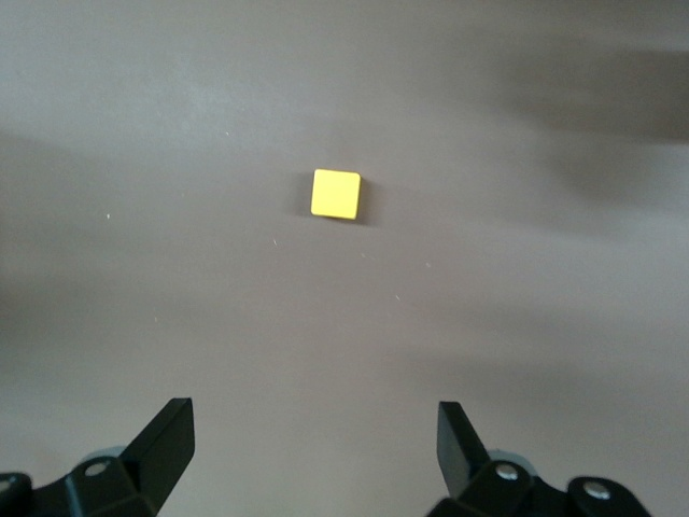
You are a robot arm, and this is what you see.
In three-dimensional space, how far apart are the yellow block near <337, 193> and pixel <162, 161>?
22.8 cm
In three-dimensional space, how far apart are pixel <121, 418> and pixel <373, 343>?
37.0 cm
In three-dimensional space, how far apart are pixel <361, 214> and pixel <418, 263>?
9.1 cm
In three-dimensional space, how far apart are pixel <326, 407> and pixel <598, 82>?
50.6 cm
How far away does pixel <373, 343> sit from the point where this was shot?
52.9 cm
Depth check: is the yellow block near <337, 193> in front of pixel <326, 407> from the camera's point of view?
Yes
